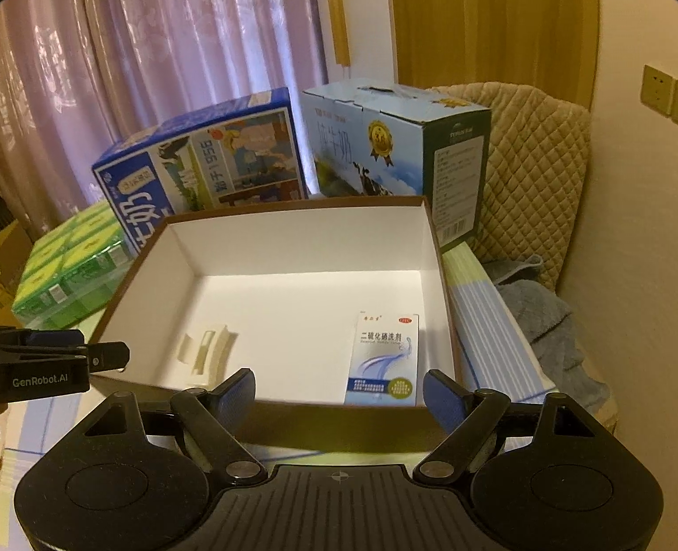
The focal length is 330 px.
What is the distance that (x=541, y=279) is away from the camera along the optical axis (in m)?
0.744

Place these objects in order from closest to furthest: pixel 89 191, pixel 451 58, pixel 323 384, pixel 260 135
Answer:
pixel 323 384, pixel 260 135, pixel 451 58, pixel 89 191

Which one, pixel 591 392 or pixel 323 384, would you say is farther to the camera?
pixel 591 392

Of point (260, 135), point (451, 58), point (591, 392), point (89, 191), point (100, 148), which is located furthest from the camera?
point (89, 191)

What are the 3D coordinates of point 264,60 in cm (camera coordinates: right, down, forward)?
(-27.8, -82.0, 104.1)

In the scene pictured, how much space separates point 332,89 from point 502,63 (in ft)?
1.084

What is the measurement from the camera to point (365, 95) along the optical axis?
40.6 centimetres

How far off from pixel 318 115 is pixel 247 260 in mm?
247

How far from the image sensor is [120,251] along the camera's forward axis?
1.414ft

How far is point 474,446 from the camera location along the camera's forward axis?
0.205 ft

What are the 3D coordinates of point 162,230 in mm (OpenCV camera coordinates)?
(-236, -63, 397)

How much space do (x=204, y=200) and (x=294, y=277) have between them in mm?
163

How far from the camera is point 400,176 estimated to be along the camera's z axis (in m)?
0.380

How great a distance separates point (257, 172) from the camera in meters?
0.402

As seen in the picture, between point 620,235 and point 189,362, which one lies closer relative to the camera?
point 189,362

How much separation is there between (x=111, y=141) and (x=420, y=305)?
56.70 inches

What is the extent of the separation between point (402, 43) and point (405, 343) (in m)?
0.466

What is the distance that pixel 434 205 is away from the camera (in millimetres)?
385

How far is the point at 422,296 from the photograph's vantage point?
0.406 m

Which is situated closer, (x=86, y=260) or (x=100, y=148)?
(x=86, y=260)

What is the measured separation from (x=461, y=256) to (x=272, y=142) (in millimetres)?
299

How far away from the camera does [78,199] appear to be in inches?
48.16

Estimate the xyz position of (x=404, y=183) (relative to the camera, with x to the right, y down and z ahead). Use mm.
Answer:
(78, -110, 381)
